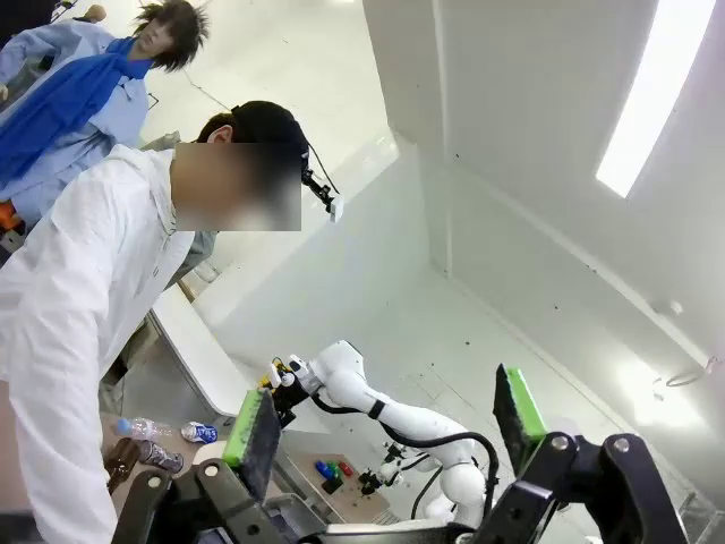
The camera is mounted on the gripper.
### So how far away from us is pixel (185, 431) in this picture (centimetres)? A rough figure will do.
103 cm.

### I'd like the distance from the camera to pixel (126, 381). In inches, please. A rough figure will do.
90 in.

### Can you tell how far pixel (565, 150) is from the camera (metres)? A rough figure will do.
1.62 m.

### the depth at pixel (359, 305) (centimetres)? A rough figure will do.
337 cm.

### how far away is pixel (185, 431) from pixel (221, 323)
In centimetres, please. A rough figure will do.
123 cm.

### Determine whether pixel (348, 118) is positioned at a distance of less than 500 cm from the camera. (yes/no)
Yes.

